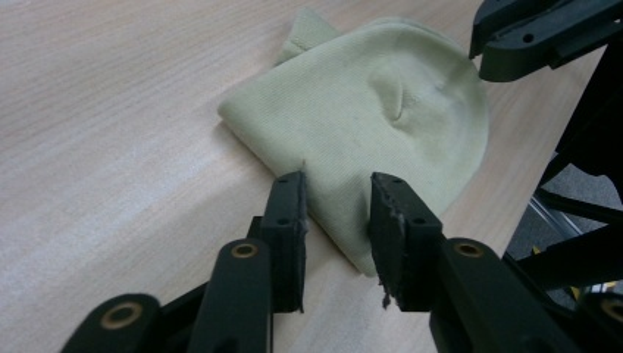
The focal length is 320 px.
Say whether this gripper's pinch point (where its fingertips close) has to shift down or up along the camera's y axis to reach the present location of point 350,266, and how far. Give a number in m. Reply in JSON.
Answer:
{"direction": "down", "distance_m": 0.025}

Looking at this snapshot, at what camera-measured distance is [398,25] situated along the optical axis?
5.40 inches

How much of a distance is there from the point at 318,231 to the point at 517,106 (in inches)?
6.21

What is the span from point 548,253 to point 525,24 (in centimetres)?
37.4

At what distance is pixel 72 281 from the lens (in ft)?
0.276

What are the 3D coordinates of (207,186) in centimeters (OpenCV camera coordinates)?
(-3.5, 0.3, 10.7)

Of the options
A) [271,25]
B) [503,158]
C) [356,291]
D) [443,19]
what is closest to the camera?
[356,291]

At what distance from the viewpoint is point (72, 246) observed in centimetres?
8.7

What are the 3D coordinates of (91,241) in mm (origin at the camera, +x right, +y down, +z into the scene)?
(-62, 18, 89)

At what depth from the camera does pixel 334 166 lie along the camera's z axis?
0.101 m

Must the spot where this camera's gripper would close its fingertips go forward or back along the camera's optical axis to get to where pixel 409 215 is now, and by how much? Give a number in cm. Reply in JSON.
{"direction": "back", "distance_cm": 4.2}

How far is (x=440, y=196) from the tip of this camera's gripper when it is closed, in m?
0.039

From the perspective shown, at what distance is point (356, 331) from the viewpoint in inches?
4.22

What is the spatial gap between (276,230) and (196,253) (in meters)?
0.044

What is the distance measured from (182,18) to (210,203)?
3.06 inches

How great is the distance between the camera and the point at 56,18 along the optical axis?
0.108 meters

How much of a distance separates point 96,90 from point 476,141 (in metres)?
0.149

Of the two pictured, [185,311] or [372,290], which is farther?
[372,290]

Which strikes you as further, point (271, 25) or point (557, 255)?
point (557, 255)

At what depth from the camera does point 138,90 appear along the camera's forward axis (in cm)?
11.0

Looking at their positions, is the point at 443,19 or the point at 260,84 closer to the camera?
the point at 260,84

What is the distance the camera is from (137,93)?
109mm

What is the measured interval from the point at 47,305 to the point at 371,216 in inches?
3.48

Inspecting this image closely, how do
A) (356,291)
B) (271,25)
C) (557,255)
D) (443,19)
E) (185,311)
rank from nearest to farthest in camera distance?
(185,311), (356,291), (271,25), (443,19), (557,255)

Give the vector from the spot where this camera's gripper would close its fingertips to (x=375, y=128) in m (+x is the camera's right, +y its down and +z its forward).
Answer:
(0.013, -0.025, 0.002)

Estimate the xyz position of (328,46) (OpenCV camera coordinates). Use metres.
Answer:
(0.006, -0.046, 0.112)

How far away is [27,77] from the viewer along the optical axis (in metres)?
0.098
